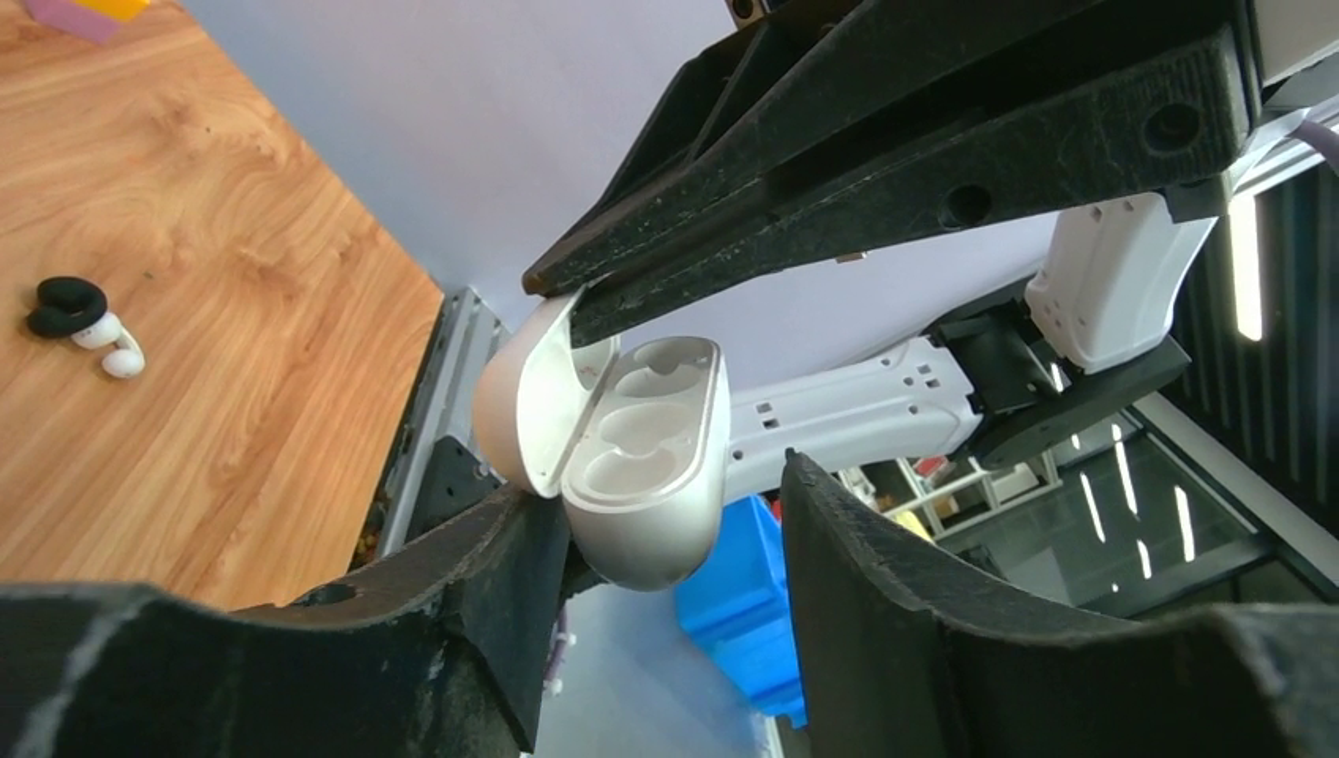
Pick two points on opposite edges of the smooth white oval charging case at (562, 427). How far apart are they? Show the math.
Actual size ≈ 4.1 cm
Opposite edges: (474, 397), (724, 483)
Apparent size = √((724 − 474)² + (483 − 397)²) = 264 px
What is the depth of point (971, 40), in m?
0.106
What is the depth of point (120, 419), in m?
0.271
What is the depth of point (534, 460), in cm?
10.5
